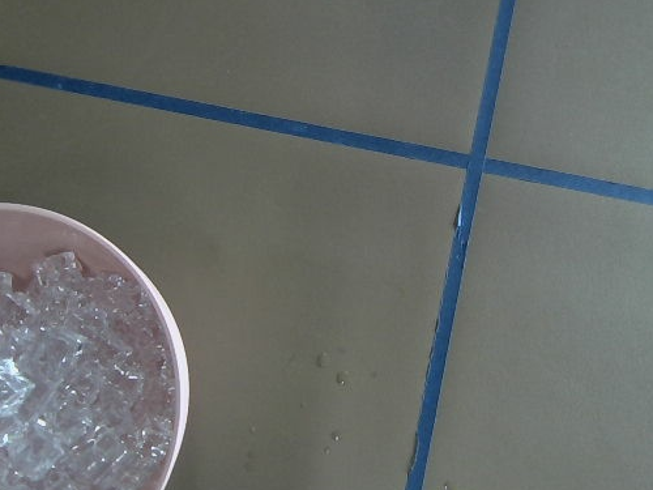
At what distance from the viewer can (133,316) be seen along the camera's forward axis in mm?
367

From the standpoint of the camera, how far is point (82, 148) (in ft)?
1.37

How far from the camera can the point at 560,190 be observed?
39.4 centimetres

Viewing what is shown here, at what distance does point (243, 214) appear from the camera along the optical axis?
16.00 inches

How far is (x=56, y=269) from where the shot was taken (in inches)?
14.56

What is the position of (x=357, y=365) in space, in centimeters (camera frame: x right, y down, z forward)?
(2.0, 7.8, 39.2)

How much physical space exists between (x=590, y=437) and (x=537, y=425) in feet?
0.11

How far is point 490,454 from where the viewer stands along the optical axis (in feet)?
1.25

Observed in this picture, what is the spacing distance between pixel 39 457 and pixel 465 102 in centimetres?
34.1

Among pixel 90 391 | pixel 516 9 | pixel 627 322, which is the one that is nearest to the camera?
pixel 90 391

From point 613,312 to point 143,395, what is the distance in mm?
298

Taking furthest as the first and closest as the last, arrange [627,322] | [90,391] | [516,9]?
[516,9] > [627,322] > [90,391]

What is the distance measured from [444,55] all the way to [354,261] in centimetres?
15.4

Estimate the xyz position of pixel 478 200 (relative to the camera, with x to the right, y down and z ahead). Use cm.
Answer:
(10.1, -3.0, 39.7)

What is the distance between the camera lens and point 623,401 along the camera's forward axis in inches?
14.90

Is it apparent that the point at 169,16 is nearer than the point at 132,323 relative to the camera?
No

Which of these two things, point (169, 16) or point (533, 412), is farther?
point (169, 16)

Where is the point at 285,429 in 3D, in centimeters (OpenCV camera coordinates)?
(-2.6, 11.9, 39.0)

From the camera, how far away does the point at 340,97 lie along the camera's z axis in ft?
1.34

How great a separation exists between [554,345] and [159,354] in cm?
24.7

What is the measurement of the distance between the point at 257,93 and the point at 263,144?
36 mm

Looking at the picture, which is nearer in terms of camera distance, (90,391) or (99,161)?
(90,391)

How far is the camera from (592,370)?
382 mm
